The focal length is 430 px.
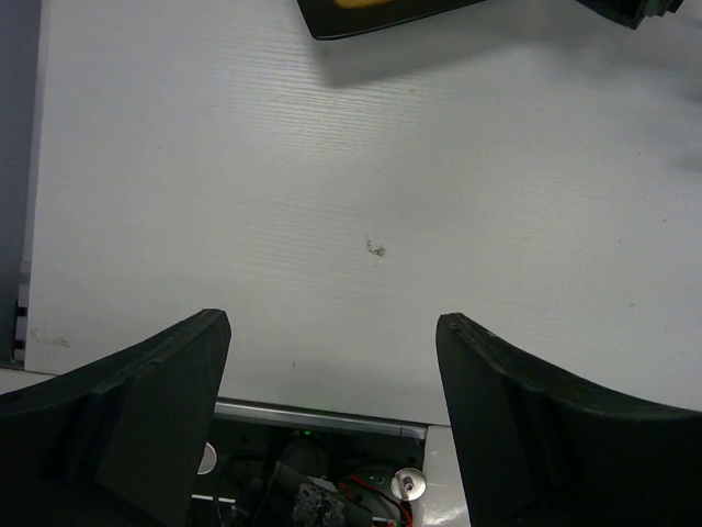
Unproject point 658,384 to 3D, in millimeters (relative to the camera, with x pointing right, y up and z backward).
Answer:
(257, -94, -350)

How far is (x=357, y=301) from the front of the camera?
34.9 centimetres

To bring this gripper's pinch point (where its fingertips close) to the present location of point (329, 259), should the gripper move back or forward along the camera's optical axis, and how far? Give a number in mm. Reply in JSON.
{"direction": "forward", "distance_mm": 197}

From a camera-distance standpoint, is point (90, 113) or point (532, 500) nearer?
point (532, 500)

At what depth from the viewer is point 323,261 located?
1.138 feet

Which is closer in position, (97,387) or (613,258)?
(97,387)

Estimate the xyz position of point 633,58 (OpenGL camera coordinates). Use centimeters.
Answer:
(22.2, 16.4, -32.8)

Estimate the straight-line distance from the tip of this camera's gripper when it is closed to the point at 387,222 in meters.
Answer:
0.205

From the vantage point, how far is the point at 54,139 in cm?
34.3

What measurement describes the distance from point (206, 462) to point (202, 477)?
12 millimetres

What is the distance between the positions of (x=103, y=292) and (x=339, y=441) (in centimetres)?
23.3

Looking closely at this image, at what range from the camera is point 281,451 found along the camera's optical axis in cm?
33.3

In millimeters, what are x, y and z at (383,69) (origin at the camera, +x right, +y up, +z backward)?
(28, 157, -333)

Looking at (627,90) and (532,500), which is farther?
(627,90)

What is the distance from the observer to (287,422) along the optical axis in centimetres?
36.0

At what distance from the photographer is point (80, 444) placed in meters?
0.067

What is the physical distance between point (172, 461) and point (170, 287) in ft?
0.892

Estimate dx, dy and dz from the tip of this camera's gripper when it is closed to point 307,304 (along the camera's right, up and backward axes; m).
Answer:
(-0.027, -0.011, -0.201)

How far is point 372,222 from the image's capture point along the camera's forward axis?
1.126 ft

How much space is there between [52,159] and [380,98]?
0.884 feet

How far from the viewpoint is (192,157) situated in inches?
13.44

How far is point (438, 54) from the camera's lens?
33.1cm

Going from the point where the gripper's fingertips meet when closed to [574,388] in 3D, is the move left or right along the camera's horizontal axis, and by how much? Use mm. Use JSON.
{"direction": "right", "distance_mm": 48}

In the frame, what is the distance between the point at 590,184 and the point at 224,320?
0.315 m

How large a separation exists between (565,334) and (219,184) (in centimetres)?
30.5
